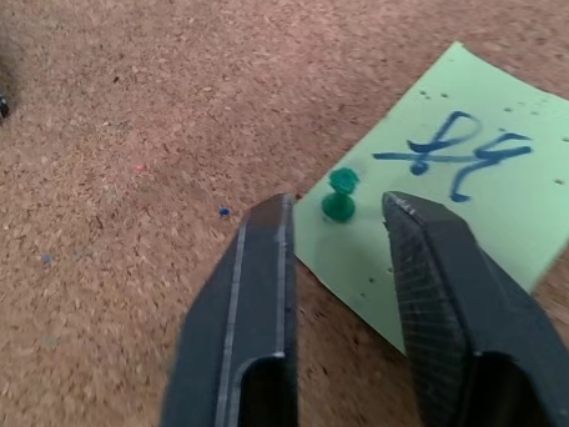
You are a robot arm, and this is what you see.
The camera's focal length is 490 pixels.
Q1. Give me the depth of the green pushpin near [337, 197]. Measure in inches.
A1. 4.5 inches, roughly.

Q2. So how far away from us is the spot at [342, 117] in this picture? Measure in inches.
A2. The spot at [342, 117] sits about 5.0 inches away.

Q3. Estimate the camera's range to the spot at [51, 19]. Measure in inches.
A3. The camera is 6.2 inches from the spot at [51, 19].

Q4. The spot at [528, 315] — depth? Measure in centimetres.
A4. About 6.3 centimetres.

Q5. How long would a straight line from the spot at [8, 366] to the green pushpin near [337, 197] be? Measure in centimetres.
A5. Somewhere around 8.2 centimetres.

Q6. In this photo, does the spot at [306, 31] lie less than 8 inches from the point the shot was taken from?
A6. yes

